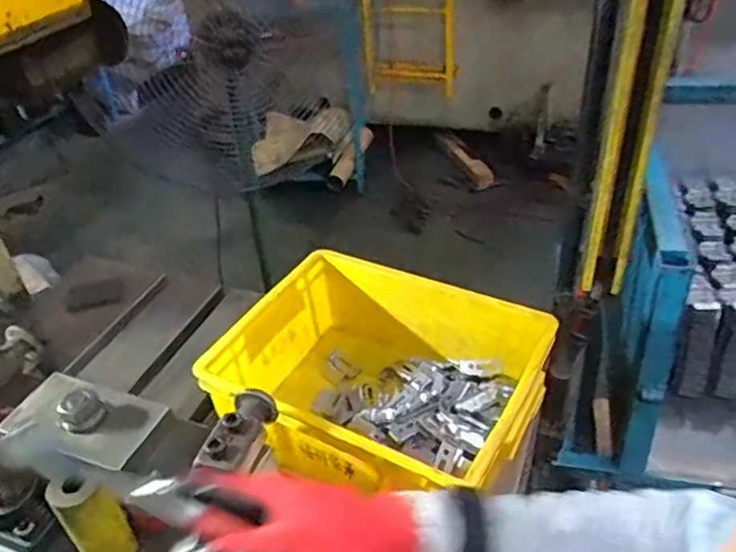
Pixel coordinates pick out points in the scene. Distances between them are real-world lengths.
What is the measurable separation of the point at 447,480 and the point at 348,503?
20.1 centimetres

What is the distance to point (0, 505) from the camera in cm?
53.4

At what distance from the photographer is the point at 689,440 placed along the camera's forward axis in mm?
1062

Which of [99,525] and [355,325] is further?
[355,325]

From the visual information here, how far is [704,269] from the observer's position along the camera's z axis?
1.18 metres

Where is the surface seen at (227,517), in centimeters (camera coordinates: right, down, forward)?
(-8.7, 15.0, 39.5)

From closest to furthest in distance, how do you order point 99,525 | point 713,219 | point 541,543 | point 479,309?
point 541,543 → point 99,525 → point 479,309 → point 713,219

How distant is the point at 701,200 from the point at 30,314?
1326mm

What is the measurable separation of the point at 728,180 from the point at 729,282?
0.36 metres

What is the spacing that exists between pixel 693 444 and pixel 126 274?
39.57 inches

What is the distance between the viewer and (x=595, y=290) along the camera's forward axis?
2.978ft

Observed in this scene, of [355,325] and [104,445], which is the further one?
[355,325]

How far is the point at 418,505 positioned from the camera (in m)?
0.39

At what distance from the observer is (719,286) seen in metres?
1.12

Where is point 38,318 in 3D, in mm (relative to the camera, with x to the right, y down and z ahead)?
(-508, 65, 982)

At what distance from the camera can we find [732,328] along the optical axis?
107.4 cm

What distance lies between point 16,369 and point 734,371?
3.634ft

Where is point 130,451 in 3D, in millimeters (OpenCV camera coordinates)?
(-223, 165, 598)

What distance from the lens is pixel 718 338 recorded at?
1.09 meters

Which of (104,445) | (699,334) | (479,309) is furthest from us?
(699,334)

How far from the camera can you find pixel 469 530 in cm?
38.9

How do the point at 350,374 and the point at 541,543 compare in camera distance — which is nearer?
the point at 541,543

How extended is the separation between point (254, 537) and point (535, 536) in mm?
168
